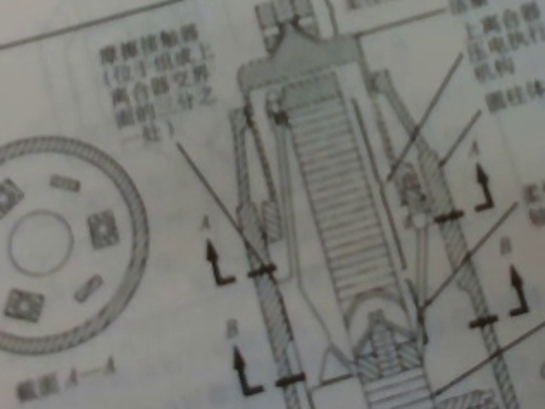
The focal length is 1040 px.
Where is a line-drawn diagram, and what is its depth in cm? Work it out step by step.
Position in the image: (40, 232)
Edges: (40, 137), (40, 352)
Apparent size = 352 - 137 = 215 px
Physical size ≈ 2.7 cm
Depth = focal length * physical size / apparent size = 1040 * 2.7 / 215 = 13.1 cm
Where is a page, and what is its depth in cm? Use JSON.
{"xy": [285, 28], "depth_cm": 13.6}
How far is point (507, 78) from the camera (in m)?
0.13
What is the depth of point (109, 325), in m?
0.13
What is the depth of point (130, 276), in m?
0.13
